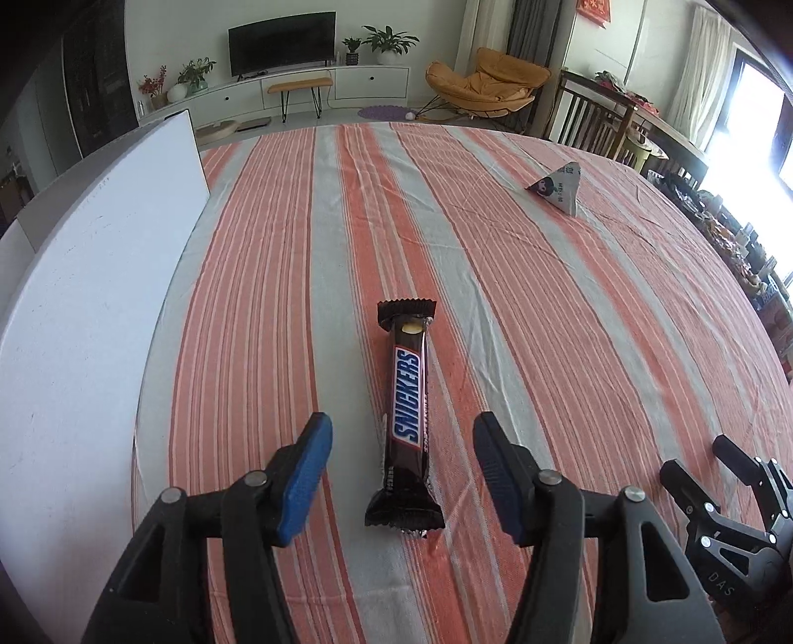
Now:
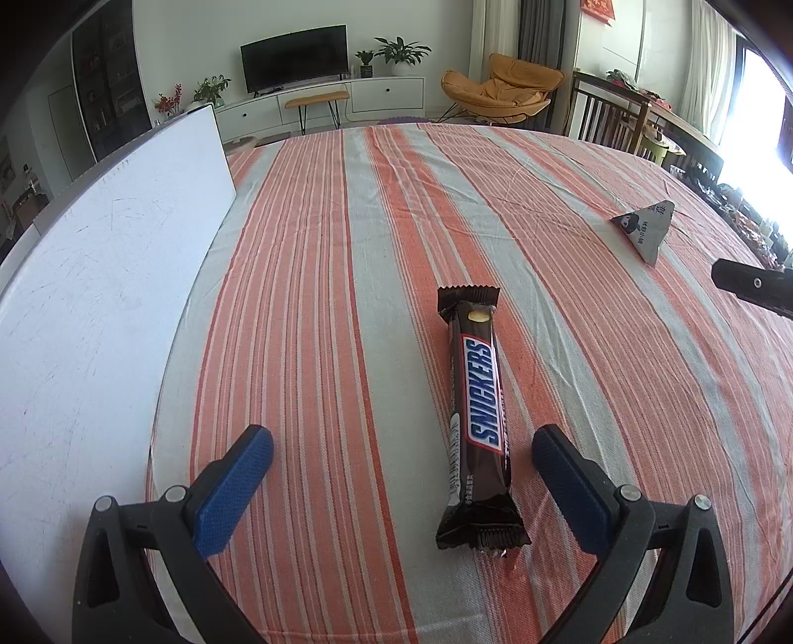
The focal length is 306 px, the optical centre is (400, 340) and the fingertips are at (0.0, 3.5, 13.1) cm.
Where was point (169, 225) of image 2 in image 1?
[146, 235]
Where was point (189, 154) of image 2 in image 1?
[165, 164]
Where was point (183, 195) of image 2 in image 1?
[159, 204]
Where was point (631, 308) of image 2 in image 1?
[572, 319]
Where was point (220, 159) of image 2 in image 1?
[194, 163]
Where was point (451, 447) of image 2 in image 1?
[381, 441]
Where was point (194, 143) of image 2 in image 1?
[170, 153]
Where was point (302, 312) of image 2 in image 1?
[263, 321]
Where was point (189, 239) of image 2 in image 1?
[164, 246]
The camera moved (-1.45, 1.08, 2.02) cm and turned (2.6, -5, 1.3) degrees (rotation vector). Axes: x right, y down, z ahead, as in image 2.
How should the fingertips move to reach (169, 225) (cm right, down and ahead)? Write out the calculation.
In image 1: (146, 235)
Lens distortion: large, but it has little effect on this depth
Corrected for the turn = (146, 235) rotated by (-2.6, 5, -1.3) degrees = (189, 261)
Shift in y = 261 - 225 = 36 px
Pixels from centre = 261 - 340 = -79 px
Depth = (focal length · move down - pixels from centre · move ahead) / shift = (306 · 1.08 - (-79) · 2.02) / 36 = (330.48 - (-159.58)) / 36 = 490.06 / 36 = 13.6 cm
Right of the camera ≈ -14.0 cm
Down from the camera ≈ -7.0 cm
Offset = (right, down, depth) - fingertips = (-14.0, -7.0, 13.6) - (0.0, 3.5, 13.1) = (-14.0, -10.5, 0.5) cm
Between the fingers? no
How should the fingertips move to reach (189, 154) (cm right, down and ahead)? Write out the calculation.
In image 1: (165, 164)
Lens distortion: large, but it has little effect on this depth
Corrected for the turn = (165, 164) rotated by (-2.6, 5, -1.3) degrees = (206, 196)
Shift in y = 196 - 154 = 42 px
Pixels from centre = 196 - 340 = -144 px
Depth = (focal length · move down - pixels from centre · move ahead) / shift = (306 · 1.08 - (-144) · 2.02) / 42 = (330.48 - (-290.88)) / 42 = 621.36 / 42 = 14.8 cm
Right of the camera ≈ -15.1 cm
Down from the camera ≈ -13.4 cm
Offset = (right, down, depth) - fingertips = (-15.1, -13.4, 14.8) - (0.0, 3.5, 13.1) = (-15.1, -16.9, 1.7) cm
Between the fingers? no
